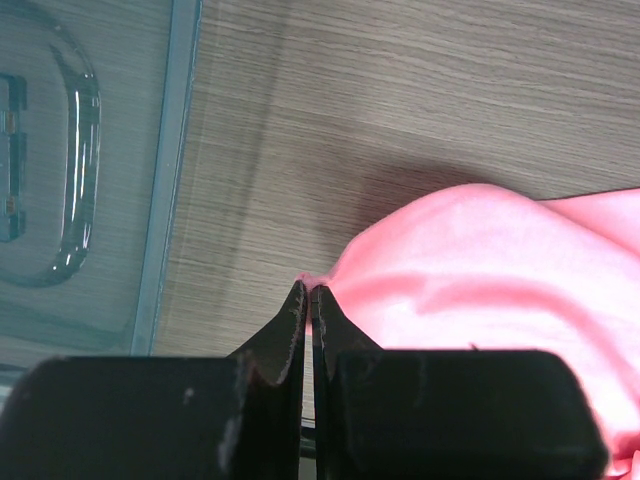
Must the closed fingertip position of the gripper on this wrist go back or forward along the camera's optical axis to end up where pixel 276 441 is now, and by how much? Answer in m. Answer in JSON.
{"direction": "back", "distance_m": 0.097}

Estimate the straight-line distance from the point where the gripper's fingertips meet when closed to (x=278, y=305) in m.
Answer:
0.136

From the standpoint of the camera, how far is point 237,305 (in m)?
0.281

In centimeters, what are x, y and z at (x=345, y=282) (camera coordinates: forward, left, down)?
(26.5, -1.6, 2.7)

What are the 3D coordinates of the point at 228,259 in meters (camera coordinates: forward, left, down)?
(0.268, 0.063, 0.012)

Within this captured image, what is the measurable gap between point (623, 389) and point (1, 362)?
0.482m

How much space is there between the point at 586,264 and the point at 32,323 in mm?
396

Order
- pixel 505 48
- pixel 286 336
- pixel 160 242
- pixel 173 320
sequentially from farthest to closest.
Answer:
pixel 173 320 → pixel 160 242 → pixel 505 48 → pixel 286 336

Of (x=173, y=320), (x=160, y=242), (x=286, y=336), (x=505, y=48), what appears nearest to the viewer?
(x=286, y=336)

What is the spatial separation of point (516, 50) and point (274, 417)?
0.244 metres

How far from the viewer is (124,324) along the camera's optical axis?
0.949 ft

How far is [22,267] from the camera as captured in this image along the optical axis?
0.274 meters

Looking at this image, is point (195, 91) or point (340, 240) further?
point (340, 240)

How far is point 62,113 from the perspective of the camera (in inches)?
9.28

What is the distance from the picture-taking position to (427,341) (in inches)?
11.13

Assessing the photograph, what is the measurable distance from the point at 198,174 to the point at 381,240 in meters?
0.124

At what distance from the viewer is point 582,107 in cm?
22.9

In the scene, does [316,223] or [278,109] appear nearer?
[278,109]

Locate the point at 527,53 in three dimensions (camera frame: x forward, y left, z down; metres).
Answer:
(0.220, -0.117, -0.107)

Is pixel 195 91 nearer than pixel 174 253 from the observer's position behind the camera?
Yes

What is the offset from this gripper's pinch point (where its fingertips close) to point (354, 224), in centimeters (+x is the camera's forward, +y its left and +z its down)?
(10.8, -2.5, -3.0)

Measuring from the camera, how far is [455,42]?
218 millimetres

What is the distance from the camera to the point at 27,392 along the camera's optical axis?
0.106 ft

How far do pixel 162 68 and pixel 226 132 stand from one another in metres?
0.050

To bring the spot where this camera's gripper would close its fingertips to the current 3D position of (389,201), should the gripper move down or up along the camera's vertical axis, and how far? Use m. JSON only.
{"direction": "up", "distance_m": 0.044}

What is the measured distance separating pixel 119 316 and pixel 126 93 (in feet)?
0.515

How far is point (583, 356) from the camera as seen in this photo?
0.288 meters
